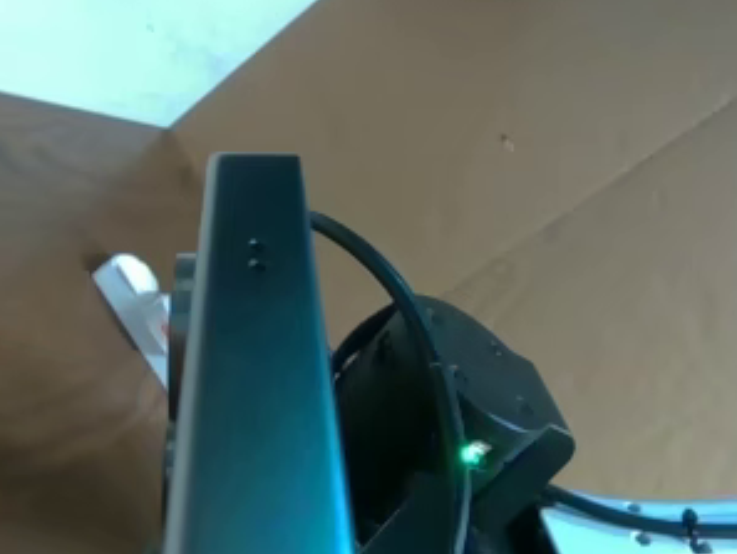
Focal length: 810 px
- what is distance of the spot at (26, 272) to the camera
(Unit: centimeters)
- 62.3 cm from the camera.
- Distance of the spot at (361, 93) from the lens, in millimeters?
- 1069 mm.
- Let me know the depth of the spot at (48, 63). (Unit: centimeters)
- 79.2 cm from the camera.
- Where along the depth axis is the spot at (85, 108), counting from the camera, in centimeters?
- Estimated at 93.3 cm.
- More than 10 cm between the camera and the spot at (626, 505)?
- Yes.
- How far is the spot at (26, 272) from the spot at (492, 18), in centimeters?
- Straight line: 66.7 cm.
